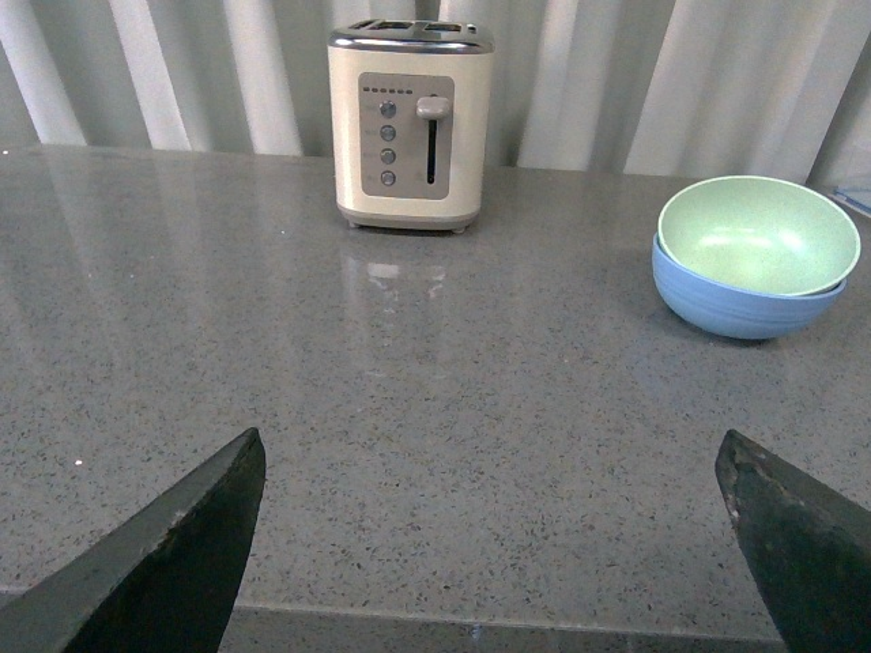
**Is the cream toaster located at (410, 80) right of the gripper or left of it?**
left

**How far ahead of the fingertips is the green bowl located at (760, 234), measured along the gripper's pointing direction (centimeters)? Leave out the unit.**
34.3

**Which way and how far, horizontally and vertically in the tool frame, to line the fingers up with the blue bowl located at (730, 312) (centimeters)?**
19.6 right, 10.4 down

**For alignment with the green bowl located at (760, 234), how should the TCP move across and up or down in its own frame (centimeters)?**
25.7 right, 8.0 down

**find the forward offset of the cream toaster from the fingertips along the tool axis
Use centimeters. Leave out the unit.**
43.3

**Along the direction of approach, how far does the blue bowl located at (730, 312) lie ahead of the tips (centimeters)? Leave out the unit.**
25.4

